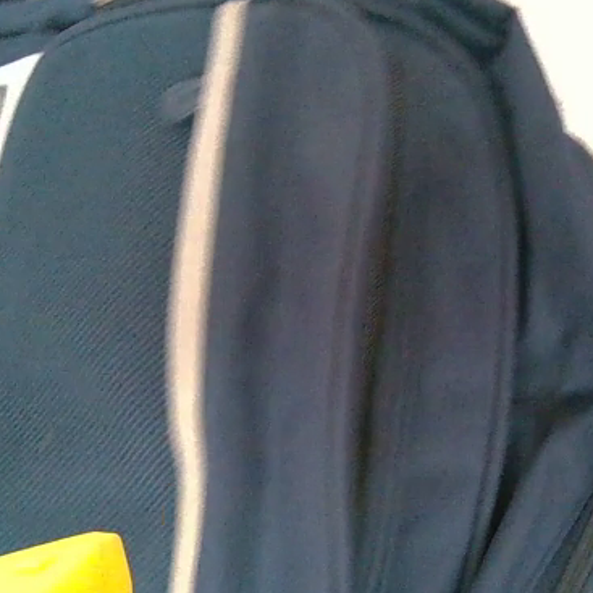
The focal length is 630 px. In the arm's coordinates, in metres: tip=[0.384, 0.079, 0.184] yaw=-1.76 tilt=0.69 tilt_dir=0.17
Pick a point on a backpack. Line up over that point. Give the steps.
Backpack: pixel (251, 277)
Going straight down, the gripper lands at: (497, 478)
Gap right in the picture: about -0.054 m
Gap up in the picture: about 0.062 m
Picture right, in the arm's axes = (cos(yaw), sin(yaw)) = (cos(-1.76), sin(-1.76)) = (-0.188, -0.982)
Picture up, in the arm's axes = (-sin(yaw), cos(yaw)) = (0.982, -0.188)
Move = gap right * picture right + gap up * picture up = -0.054 * (-0.188, -0.982) + 0.062 * (0.982, -0.188) = (0.071, 0.041) m
Target = tip + move = (0.384, 0.079) + (0.071, 0.041) = (0.455, 0.120) m
Distance to move = sqrt(0.071^2 + 0.041^2) = 0.082 m
Lined up before moving (within 0.02 m)? 0.082 >= 0.02, so no
